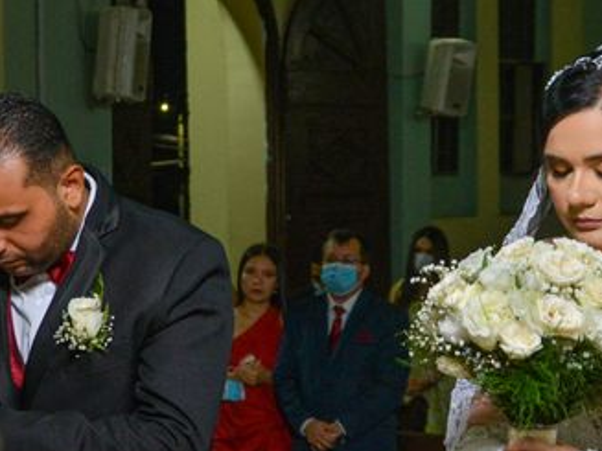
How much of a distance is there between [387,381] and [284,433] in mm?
707

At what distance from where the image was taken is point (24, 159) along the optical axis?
9.97ft

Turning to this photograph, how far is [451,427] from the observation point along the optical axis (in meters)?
3.82

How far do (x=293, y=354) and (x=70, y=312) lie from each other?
4987mm

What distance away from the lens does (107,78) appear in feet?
37.6

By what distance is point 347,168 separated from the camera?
15.0 m

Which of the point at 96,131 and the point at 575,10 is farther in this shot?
the point at 575,10

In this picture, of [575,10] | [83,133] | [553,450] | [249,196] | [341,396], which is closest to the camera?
[553,450]

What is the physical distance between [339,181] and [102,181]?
11.5 meters

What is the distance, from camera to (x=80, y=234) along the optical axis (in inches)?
131

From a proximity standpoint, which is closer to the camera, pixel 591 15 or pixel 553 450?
pixel 553 450

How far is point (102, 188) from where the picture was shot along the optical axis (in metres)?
3.38

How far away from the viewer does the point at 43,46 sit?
1126cm

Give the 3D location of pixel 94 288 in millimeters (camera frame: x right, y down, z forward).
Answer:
(-402, 122, 3296)

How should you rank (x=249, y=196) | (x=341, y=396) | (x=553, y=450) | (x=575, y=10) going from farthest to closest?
(x=575, y=10) → (x=249, y=196) → (x=341, y=396) → (x=553, y=450)

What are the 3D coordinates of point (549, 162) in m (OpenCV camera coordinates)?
(0.52, -0.13, 3.58)

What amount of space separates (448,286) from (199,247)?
1.74 feet

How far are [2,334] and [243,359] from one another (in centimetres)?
510

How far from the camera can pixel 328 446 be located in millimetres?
7939

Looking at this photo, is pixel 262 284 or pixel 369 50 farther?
pixel 369 50

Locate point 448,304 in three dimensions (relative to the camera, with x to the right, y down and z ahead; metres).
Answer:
(0.27, 0.15, 3.15)

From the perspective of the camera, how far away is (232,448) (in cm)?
824

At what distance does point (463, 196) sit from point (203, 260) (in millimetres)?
13584
